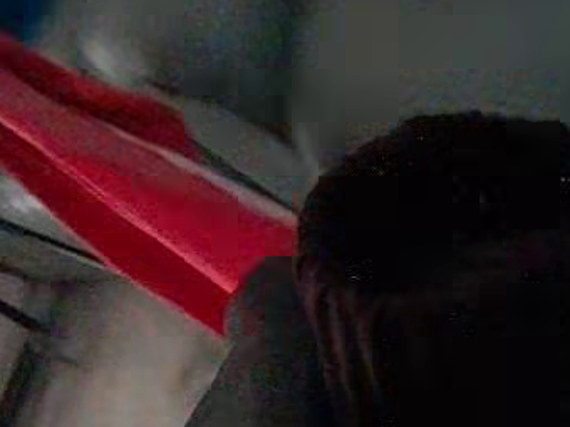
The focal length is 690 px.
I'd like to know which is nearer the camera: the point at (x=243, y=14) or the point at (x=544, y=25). the point at (x=544, y=25)
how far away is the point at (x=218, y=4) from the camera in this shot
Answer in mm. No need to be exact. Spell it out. six hundred fifty-seven millimetres
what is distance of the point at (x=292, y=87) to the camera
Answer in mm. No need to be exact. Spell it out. six hundred sixty-nine millimetres
